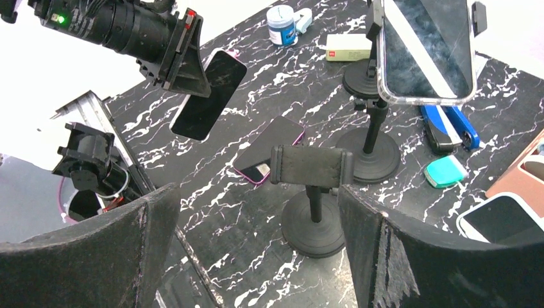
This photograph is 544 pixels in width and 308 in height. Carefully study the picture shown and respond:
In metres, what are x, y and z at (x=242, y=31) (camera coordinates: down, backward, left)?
(-0.342, -0.754, 0.082)

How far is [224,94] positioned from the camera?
17.26 inches

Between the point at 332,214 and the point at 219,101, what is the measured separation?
251mm

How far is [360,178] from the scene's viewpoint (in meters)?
0.463

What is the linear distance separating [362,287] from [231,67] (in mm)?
380

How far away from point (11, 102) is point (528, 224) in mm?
939

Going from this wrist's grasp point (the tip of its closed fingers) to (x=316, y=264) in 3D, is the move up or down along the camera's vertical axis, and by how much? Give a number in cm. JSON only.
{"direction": "down", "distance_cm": 14.3}

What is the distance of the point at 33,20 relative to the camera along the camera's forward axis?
551mm

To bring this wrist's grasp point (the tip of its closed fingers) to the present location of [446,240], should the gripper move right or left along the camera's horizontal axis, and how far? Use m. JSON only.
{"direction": "right", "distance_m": 0.053}

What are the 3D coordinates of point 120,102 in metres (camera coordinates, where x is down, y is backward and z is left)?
(-0.132, -0.678, 0.374)

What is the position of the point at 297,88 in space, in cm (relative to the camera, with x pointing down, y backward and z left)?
(-14.9, -61.0, -5.6)

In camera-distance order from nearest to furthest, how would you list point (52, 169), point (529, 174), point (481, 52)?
point (529, 174) → point (52, 169) → point (481, 52)

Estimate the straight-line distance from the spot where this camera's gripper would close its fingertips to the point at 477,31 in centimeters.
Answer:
22.3

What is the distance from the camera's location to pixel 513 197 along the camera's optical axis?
30.8 centimetres

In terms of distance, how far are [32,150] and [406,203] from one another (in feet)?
1.845

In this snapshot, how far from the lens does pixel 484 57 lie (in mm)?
576

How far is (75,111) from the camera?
68.7cm

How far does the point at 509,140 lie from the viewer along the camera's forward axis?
47.3 cm

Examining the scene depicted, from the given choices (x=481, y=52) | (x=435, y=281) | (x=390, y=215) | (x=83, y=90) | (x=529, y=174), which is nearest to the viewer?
(x=435, y=281)

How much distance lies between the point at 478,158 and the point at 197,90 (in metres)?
0.469

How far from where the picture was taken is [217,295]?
414 mm

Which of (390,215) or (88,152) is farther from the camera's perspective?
(88,152)

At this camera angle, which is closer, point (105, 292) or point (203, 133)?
point (105, 292)

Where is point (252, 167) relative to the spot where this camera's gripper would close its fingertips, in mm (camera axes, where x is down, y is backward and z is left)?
(3, -365, 29)

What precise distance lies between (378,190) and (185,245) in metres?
0.335

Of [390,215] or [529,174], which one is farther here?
[529,174]

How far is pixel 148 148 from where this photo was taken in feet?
1.923
